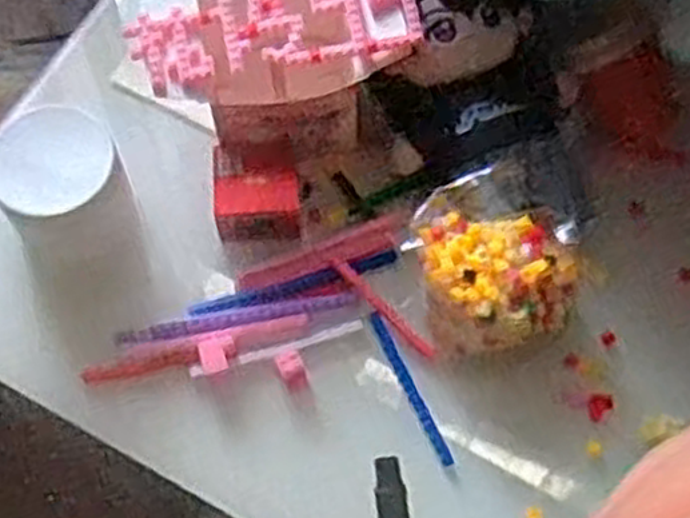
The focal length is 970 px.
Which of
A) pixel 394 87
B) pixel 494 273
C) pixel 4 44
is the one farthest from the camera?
pixel 4 44

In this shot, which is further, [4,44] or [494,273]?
[4,44]

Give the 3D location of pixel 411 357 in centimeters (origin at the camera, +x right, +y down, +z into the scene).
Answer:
(4.0, 5.9, 59.9)

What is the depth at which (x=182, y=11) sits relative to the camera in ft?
1.925

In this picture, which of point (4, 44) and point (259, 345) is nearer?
point (259, 345)

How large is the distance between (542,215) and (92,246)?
28.0 cm

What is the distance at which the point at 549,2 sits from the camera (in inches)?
23.14

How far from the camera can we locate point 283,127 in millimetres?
608

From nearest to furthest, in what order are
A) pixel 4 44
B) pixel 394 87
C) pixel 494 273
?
pixel 494 273, pixel 394 87, pixel 4 44

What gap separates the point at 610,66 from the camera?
0.603 m

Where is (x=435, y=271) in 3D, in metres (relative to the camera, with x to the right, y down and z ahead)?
(0.052, 0.007, 0.558)

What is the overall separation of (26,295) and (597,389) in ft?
1.168

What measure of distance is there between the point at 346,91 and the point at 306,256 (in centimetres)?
10.8

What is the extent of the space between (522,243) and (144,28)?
0.852 feet

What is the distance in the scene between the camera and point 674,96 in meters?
0.600

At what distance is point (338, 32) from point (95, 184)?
0.172 metres

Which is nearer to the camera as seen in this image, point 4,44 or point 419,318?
point 419,318

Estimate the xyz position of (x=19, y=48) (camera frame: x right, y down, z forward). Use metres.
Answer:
(-0.285, -0.183, 0.836)

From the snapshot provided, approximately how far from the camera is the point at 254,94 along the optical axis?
26.03 inches

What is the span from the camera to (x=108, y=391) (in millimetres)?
593

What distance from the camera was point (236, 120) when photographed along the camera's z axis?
599 mm

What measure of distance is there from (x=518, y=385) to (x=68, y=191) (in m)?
0.294

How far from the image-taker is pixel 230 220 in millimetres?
615
